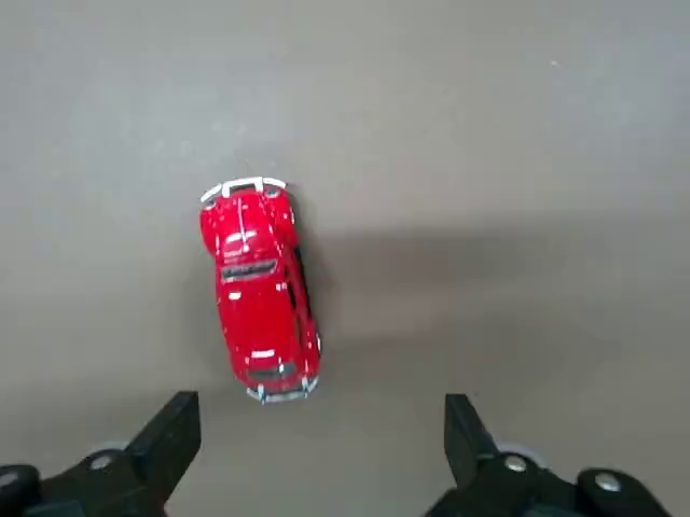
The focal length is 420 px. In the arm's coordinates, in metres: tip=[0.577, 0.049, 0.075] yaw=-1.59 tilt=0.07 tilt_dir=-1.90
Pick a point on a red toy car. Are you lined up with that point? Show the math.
Red toy car: at (260, 289)
Where the gripper would land: (325, 336)
Offset right in the picture ≈ -0.030 m
Offset up in the picture ≈ 0.032 m
Picture right, in the arm's axes = (cos(yaw), sin(yaw)) = (cos(-1.59), sin(-1.59)) = (-0.019, -1.000)
Picture up, in the arm's axes = (-sin(yaw), cos(yaw)) = (1.000, -0.019)
Move = offset right × picture right + offset up × picture up = -0.030 × (-0.019, -1.000) + 0.032 × (1.000, -0.019) = (0.033, 0.029) m
New position = tip + move = (0.577, 0.049) + (0.033, 0.029) = (0.610, 0.078) m
Distance to move = √(0.033² + 0.029²) = 0.044 m
Lined up (within 0.02 m)? 0.044 ≥ 0.02, so no
